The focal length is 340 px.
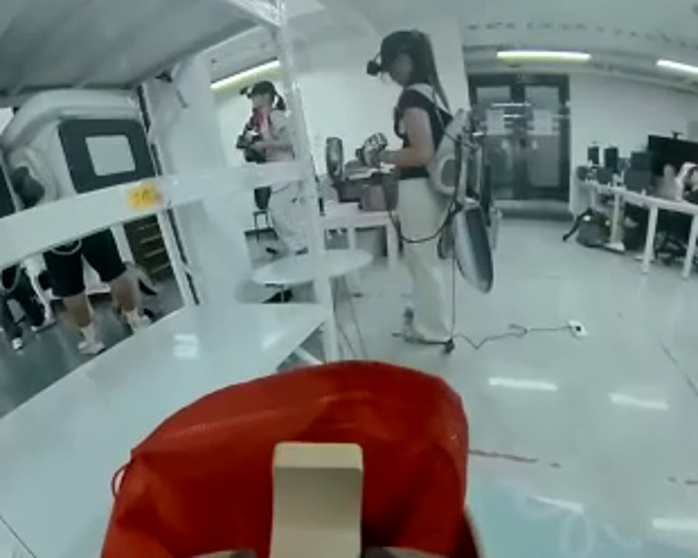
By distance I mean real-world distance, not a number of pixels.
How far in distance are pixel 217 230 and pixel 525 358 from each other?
5.426 feet

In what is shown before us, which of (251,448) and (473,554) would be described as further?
(251,448)

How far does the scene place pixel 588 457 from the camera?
1042mm

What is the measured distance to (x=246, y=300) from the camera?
1366mm

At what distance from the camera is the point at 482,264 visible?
170.4 cm

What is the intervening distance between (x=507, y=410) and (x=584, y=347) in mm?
838

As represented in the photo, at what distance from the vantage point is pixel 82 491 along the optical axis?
363 millimetres

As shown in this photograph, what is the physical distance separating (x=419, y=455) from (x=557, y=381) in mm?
1765

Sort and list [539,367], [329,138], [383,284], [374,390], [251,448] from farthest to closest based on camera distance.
[383,284] → [329,138] → [539,367] → [374,390] → [251,448]

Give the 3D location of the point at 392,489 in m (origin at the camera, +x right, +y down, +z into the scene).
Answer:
(0.024, 0.098, 0.140)

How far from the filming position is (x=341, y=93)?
4.286 metres

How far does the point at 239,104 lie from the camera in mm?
4436

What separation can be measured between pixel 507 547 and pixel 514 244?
4403 mm

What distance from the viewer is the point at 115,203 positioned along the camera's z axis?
16.57 inches

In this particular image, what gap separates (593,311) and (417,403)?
2720 mm

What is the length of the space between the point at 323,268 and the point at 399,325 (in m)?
1.319

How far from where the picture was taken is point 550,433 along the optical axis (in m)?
1.195

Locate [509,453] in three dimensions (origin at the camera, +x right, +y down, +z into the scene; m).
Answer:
(0.636, 0.622, 1.120)

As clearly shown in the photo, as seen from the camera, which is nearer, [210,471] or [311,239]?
[210,471]

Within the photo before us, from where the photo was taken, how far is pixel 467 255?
1694mm

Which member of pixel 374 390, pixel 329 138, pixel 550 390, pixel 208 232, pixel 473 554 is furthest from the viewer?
pixel 329 138

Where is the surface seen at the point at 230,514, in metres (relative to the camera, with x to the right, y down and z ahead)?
(-0.063, 0.124, 0.144)

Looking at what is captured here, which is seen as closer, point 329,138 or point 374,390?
point 374,390
